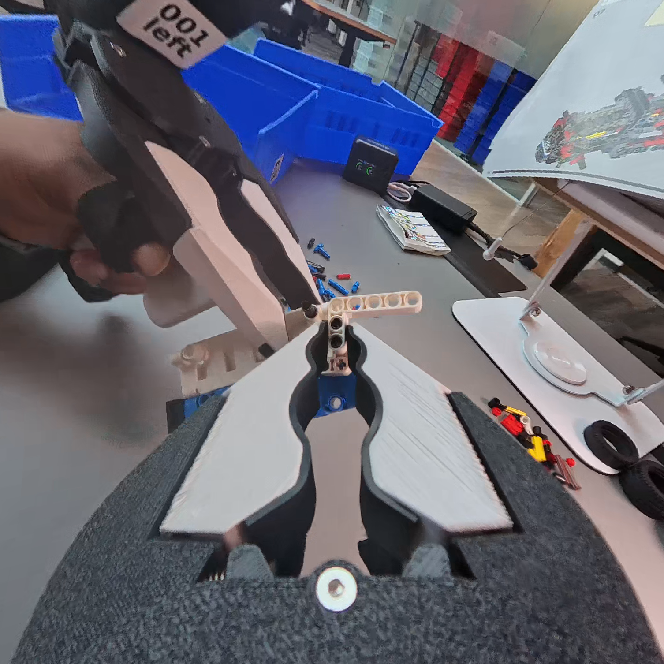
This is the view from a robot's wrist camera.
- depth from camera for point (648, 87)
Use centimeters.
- 26.6 centimeters
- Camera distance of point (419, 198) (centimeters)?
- 60.5 centimeters
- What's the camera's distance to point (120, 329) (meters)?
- 0.249 meters
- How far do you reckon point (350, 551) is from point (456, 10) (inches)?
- 226.1 inches
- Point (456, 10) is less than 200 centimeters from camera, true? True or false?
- false
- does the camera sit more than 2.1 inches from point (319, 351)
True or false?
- true
